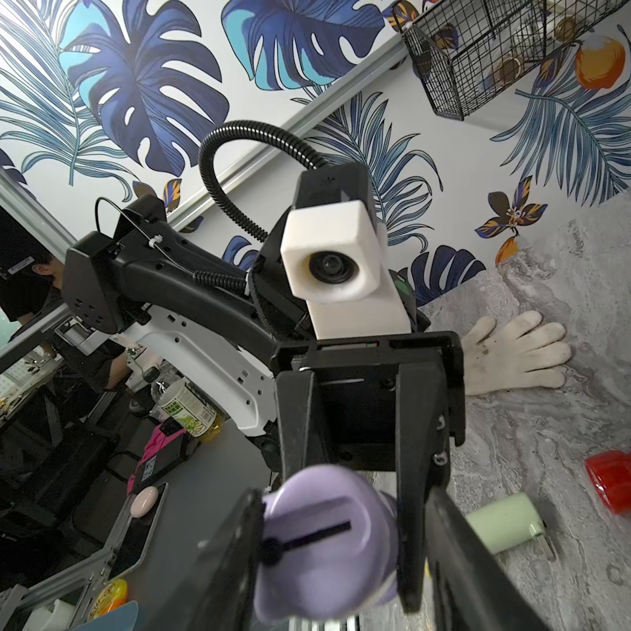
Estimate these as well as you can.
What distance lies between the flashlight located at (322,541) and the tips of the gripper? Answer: About 1 centimeter from the flashlight located at (322,541).
